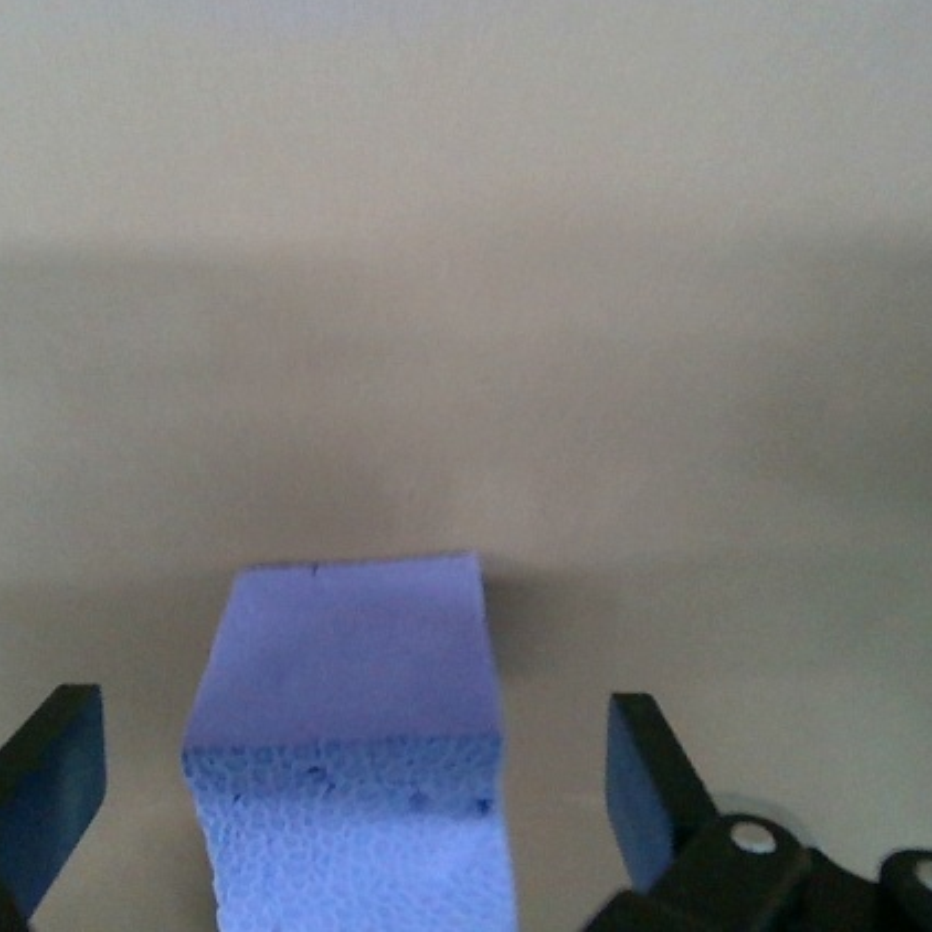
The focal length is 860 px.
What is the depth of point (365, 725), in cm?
16.0
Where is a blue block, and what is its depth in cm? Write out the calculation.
Position in the image: (343, 745)
Edges: (184, 764), (501, 741)
Apparent span = √((501 - 184)² + (764 - 741)²) = 318 px
Real span ≈ 5.9 cm
Distance from the camera = focal length × real span / apparent span = 860 × 5.9 / 318 = 16.0 cm
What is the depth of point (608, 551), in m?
0.216
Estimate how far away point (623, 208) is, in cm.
18.1
